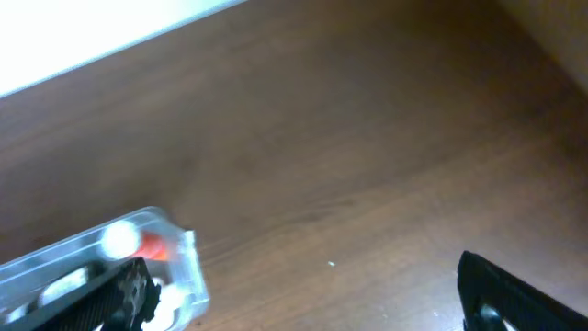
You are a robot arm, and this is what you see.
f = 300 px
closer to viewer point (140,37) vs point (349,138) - point (349,138)
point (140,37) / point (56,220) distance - 33.4 cm
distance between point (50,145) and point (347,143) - 47.5 cm
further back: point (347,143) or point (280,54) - point (280,54)
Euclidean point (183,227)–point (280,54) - 31.6 cm
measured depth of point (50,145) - 48.0 cm
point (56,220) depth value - 43.4 cm
